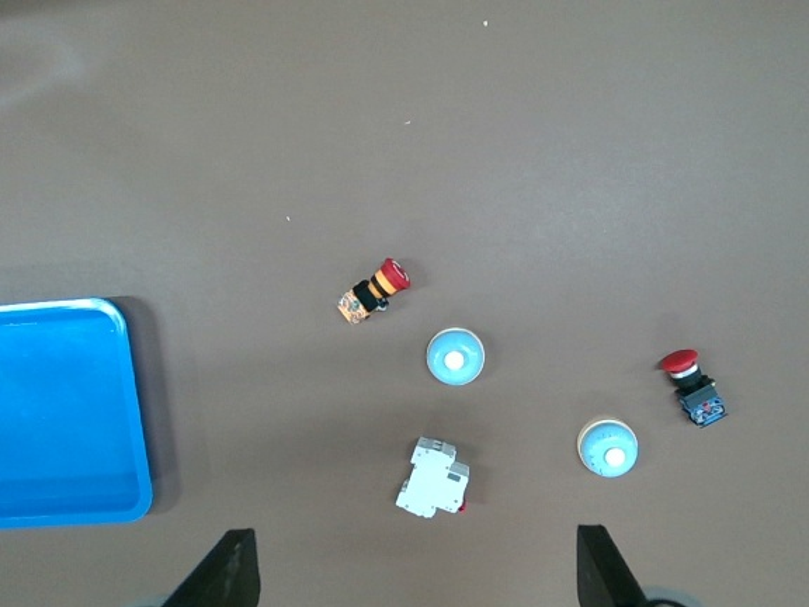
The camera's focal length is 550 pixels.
Could you estimate how far the white circuit breaker is from the camera? Give it in centimeters.
58.9 centimetres.

Can you tell how far the blue tray is from the camera? Give it in centimeters.
65.4 centimetres.

Determine the physical width of the white circuit breaker. Give it in centimeters.
5.8 centimetres.

